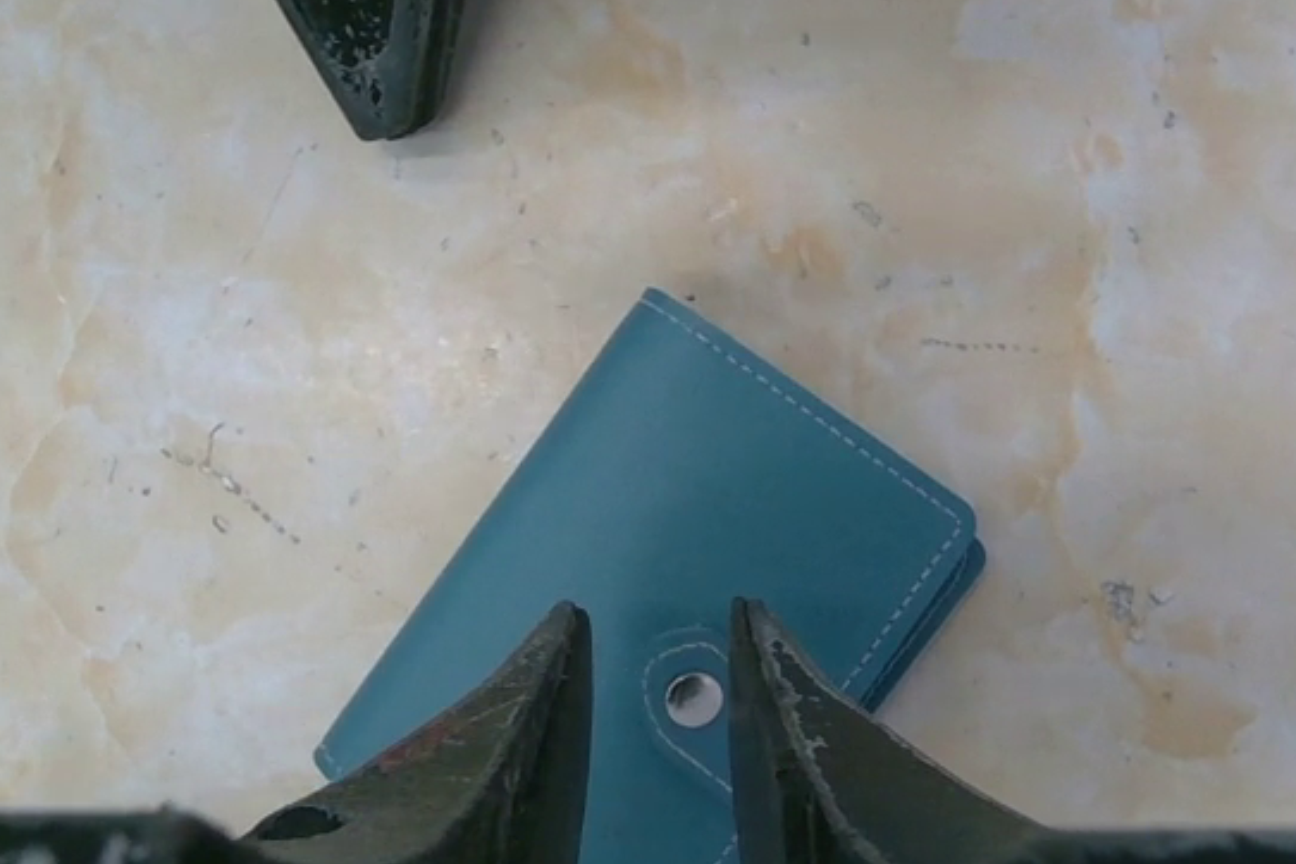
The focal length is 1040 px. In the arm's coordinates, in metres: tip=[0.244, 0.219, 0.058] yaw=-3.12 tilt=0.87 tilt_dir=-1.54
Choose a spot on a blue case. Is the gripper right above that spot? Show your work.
Blue case: at (698, 495)
Where the gripper would land: (666, 605)
Gap right in the picture ≈ 0.005 m
Gap up in the picture ≈ 0.018 m
Picture right, in the arm's axes = (cos(yaw), sin(yaw)) = (cos(-3.12), sin(-3.12)) = (-1.000, -0.022)
Picture up, in the arm's axes = (-sin(yaw), cos(yaw)) = (0.022, -1.000)
Move = gap right · picture right + gap up · picture up = 0.005 · (-1.000, -0.022) + 0.018 · (0.022, -1.000) = (-0.005, -0.018) m
Target = tip + move = (0.244, 0.219) + (-0.005, -0.018) = (0.239, 0.201) m
Distance to move = √((-0.005)² + (-0.018)²) = 0.019 m
Lined up (within 0.02 m)? 0.019 < 0.02, so yes
